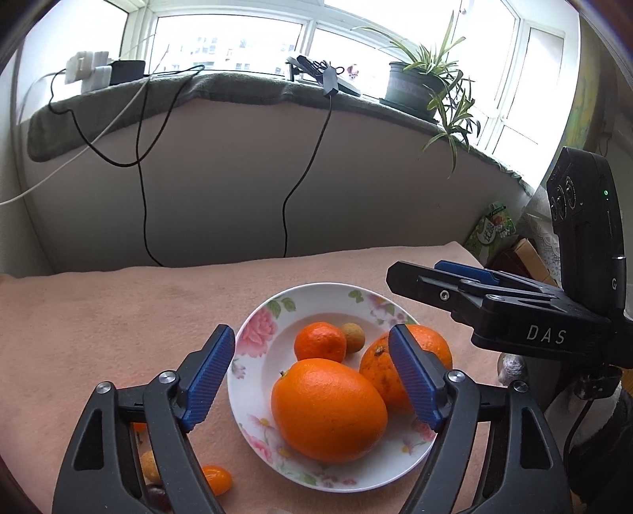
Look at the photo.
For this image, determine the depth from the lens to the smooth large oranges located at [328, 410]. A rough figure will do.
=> 11 cm
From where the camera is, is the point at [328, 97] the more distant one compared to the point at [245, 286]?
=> yes
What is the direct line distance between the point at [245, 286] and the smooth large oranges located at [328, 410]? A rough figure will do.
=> 16 cm
